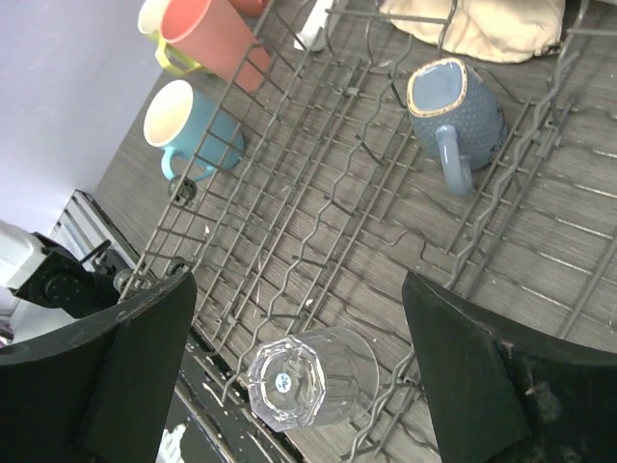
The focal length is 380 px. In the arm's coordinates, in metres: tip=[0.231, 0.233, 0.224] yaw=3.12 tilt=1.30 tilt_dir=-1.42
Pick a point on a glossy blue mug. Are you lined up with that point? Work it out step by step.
Glossy blue mug: pixel (164, 130)
Going straight down, the gripper lands at: (431, 335)
Gap right in the picture ~ -0.266 m
Gap up in the picture ~ 0.249 m
Picture right, in the arm's axes = (cos(yaw), sin(yaw)) = (cos(3.12), sin(3.12)) = (-1.000, 0.022)
Picture up, in the arm's axes = (-sin(yaw), cos(yaw)) = (-0.022, -1.000)
Move = gap right * picture right + gap up * picture up = -0.266 * (-1.000, 0.022) + 0.249 * (-0.022, -1.000) = (0.261, -0.255) m
Target = tip + move = (0.231, 0.233) + (0.261, -0.255) = (0.492, -0.022) m
Distance to move = sqrt(0.261**2 + (-0.255)**2) = 0.365 m
Lined up (within 0.02 m)? 0.365 >= 0.02, so no
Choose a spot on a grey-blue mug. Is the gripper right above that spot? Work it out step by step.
Grey-blue mug: pixel (455, 111)
Going straight down, the gripper lands at: (431, 335)
Gap right in the picture ~ 0.057 m
Gap up in the picture ~ 0.135 m
Picture right, in the arm's axes = (cos(yaw), sin(yaw)) = (cos(3.12), sin(3.12)) = (-1.000, 0.022)
Picture up, in the arm's axes = (-sin(yaw), cos(yaw)) = (-0.022, -1.000)
Move = gap right * picture right + gap up * picture up = 0.057 * (-1.000, 0.022) + 0.135 * (-0.022, -1.000) = (-0.060, -0.134) m
Target = tip + move = (0.231, 0.233) + (-0.060, -0.134) = (0.171, 0.099) m
Distance to move = sqrt((-0.060)**2 + (-0.134)**2) = 0.147 m
Lined up (within 0.02 m)? 0.147 >= 0.02, so no
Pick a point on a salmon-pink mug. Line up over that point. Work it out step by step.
Salmon-pink mug: pixel (206, 29)
Going straight down, the gripper lands at: (431, 335)
Gap right in the picture ~ -0.171 m
Gap up in the picture ~ 0.324 m
Picture right, in the arm's axes = (cos(yaw), sin(yaw)) = (cos(3.12), sin(3.12)) = (-1.000, 0.022)
Picture up, in the arm's axes = (-sin(yaw), cos(yaw)) = (-0.022, -1.000)
Move = gap right * picture right + gap up * picture up = -0.171 * (-1.000, 0.022) + 0.324 * (-0.022, -1.000) = (0.164, -0.328) m
Target = tip + move = (0.231, 0.233) + (0.164, -0.328) = (0.395, -0.095) m
Distance to move = sqrt(0.164**2 + (-0.328)**2) = 0.367 m
Lined up before the move (within 0.02 m)? 0.367 >= 0.02, so no
